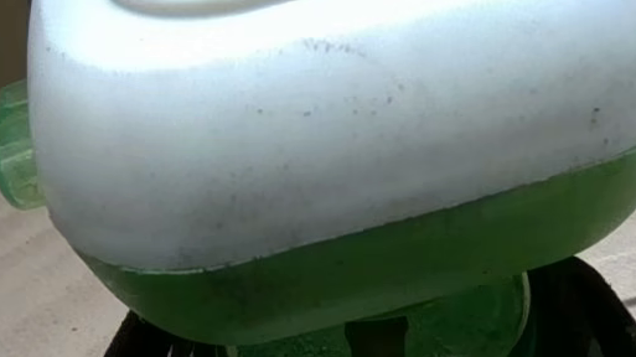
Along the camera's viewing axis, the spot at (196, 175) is 6.0 cm out.
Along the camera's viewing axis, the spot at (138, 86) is 6.0 cm out.
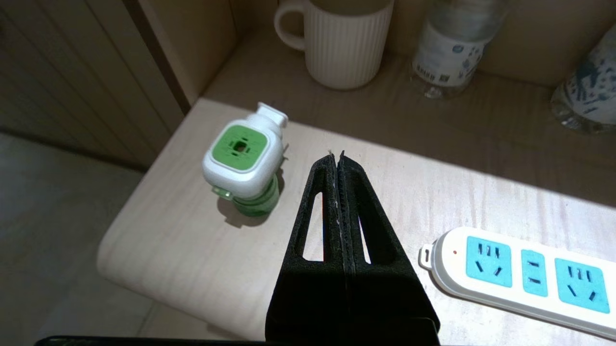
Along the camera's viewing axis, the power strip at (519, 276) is 23.4 cm out.
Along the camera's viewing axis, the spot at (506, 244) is 24.6 cm out.
